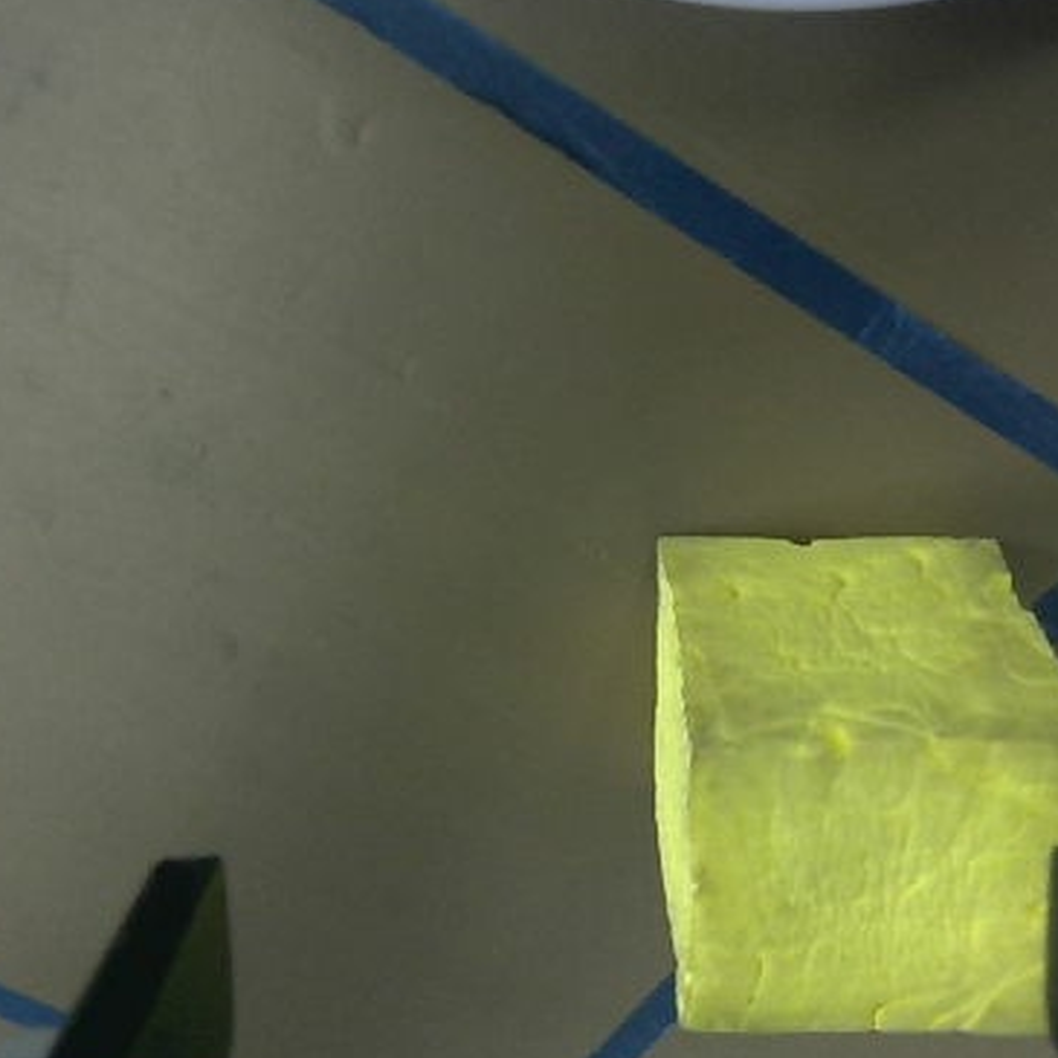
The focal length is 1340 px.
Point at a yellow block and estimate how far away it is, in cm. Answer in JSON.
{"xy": [879, 746], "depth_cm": 18.6}
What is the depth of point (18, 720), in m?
0.260
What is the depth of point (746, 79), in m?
0.204
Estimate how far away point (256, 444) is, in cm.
23.3
